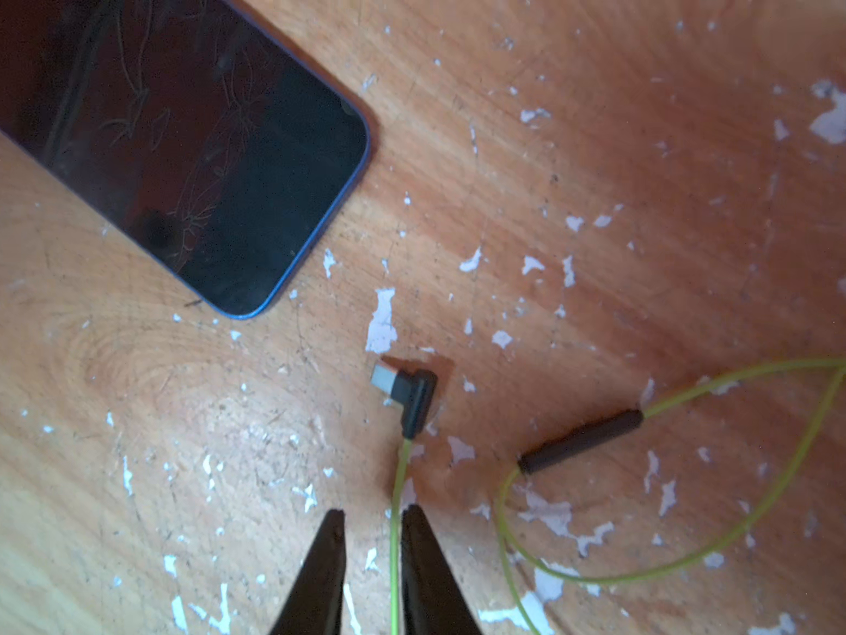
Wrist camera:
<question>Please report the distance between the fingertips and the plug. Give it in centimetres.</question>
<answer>3.7 centimeters.</answer>
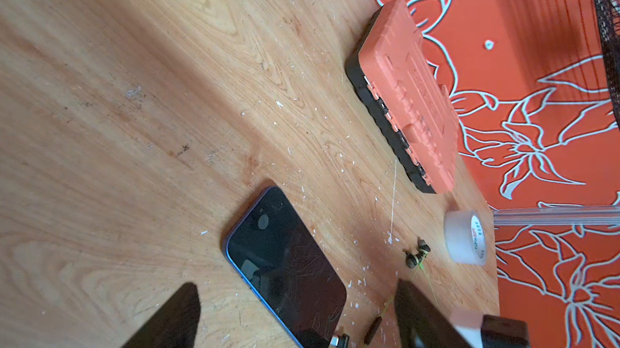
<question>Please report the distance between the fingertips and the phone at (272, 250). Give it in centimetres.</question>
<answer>13.2 centimeters.</answer>
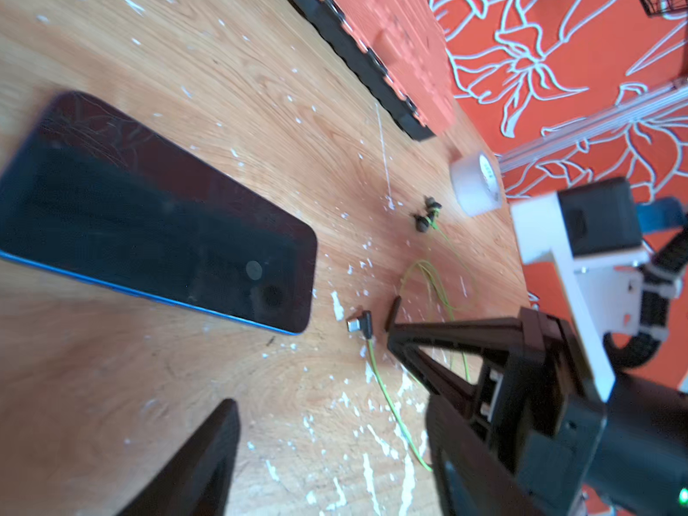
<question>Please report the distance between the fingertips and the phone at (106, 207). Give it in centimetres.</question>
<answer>11.8 centimeters.</answer>
